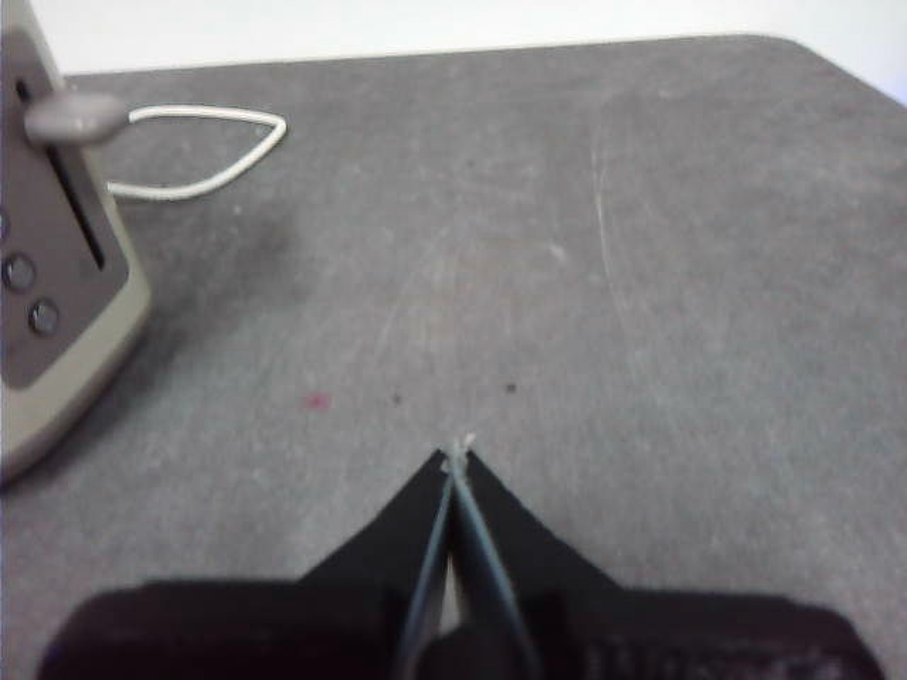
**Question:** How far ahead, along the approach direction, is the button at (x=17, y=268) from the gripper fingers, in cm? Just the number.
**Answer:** 10.7

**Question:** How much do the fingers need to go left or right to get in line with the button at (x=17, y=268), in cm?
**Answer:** 15.9 left

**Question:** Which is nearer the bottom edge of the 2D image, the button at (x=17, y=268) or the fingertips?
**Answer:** the fingertips

